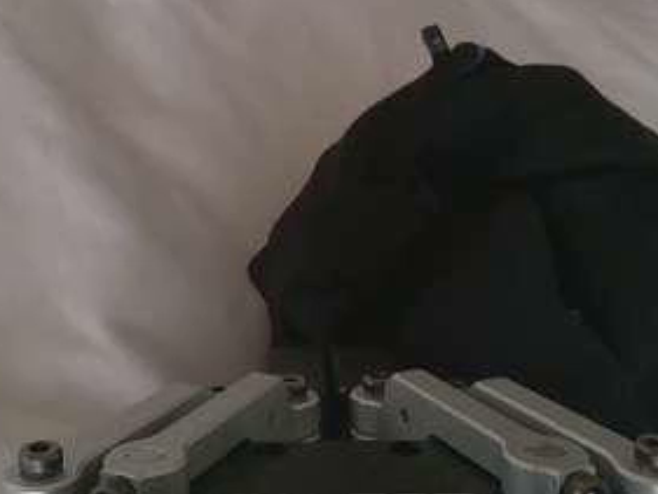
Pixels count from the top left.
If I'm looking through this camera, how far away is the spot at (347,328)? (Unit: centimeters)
21.9 centimeters
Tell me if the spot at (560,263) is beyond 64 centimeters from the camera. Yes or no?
no
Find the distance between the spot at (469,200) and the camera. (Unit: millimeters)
264 millimeters
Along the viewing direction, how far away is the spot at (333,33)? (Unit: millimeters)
432 millimeters
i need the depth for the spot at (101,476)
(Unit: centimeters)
13.1 centimeters
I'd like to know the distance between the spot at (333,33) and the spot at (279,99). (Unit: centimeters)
8.2 centimeters
